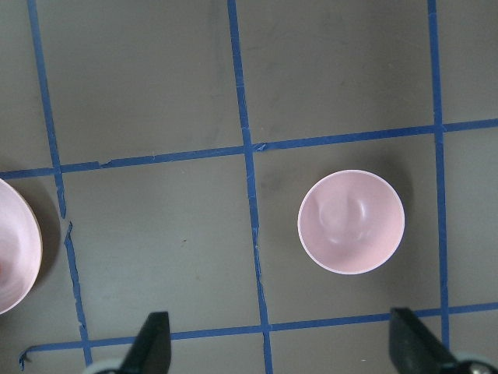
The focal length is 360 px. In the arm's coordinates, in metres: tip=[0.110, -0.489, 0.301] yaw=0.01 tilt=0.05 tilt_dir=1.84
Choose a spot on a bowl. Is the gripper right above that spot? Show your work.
Bowl: pixel (352, 213)
Going straight down, the gripper lands at: (265, 220)
Error right in the image ≈ 0.107 m
Error up in the image ≈ 0.007 m
Image right, in the arm's axes = (cos(yaw), sin(yaw)) = (cos(0.01), sin(0.01)) = (1.000, 0.010)
Image up, in the arm's axes = (-sin(yaw), cos(yaw)) = (-0.010, 1.000)
Move = error right * image right + error up * image up = 0.107 * (1.000, 0.010) + 0.007 * (-0.010, 1.000) = (0.107, 0.008) m
Target = tip + move = (0.110, -0.489) + (0.107, 0.008) = (0.217, -0.481) m
Length of the move = sqrt(0.107^2 + 0.008^2) = 0.107 m
Lined up (within 0.02 m)? 0.107 >= 0.02, so no
